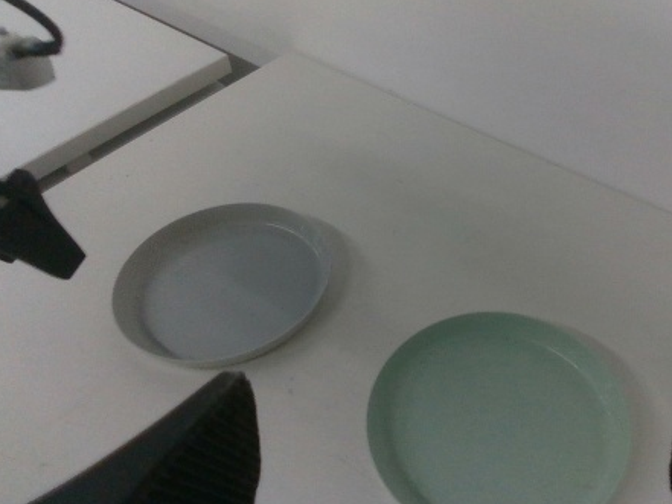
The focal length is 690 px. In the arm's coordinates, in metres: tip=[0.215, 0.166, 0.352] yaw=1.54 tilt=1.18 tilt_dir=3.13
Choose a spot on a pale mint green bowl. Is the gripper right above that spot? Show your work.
Pale mint green bowl: pixel (499, 416)
Going straight down, the gripper lands: below the image
Error right in the image ~ 0.032 m
Error up in the image ~ 0.225 m
Image right, in the arm's axes = (cos(yaw), sin(yaw)) = (cos(1.54), sin(1.54)) = (0.031, 1.000)
Image up, in the arm's axes = (-sin(yaw), cos(yaw)) = (-1.000, 0.031)
Move = error right * image right + error up * image up = 0.032 * (0.031, 1.000) + 0.225 * (-1.000, 0.031) = (-0.224, 0.039) m
Target = tip + move = (0.215, 0.166) + (-0.224, 0.039) = (-0.009, 0.205) m
Length of the move = sqrt((-0.224)**2 + 0.039**2) = 0.227 m
Lined up (within 0.02 m)? 0.227 >= 0.02, so no
